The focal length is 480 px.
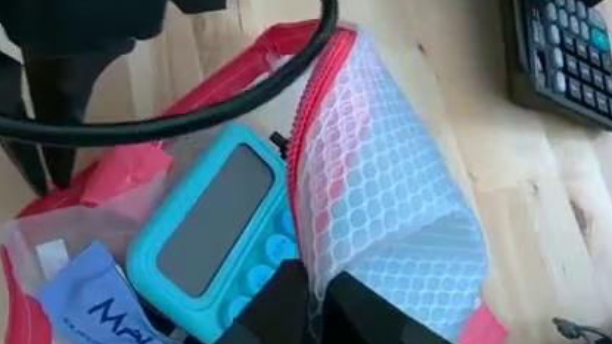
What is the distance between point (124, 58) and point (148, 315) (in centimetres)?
15.4

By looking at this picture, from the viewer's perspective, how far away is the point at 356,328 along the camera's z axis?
0.235ft

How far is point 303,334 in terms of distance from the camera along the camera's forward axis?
0.238 ft

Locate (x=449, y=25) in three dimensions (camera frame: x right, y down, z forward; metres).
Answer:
(0.112, -0.115, 0.395)

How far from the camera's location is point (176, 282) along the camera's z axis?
0.707 ft

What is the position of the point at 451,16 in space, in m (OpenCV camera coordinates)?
(0.115, -0.123, 0.400)

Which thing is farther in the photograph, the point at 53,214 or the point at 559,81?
the point at 559,81

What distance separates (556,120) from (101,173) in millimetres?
354

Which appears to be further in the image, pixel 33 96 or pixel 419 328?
pixel 33 96

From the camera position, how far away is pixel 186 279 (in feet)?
0.718

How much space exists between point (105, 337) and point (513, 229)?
281 mm

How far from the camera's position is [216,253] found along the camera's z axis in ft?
0.756

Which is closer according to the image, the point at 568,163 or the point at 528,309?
the point at 528,309

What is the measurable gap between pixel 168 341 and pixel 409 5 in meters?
0.306

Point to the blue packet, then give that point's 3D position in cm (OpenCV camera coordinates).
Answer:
(103, 313), at (-9.0, 6.3, 20.1)

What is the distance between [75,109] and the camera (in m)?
0.198

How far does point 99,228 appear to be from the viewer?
0.215m

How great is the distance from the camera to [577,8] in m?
0.428
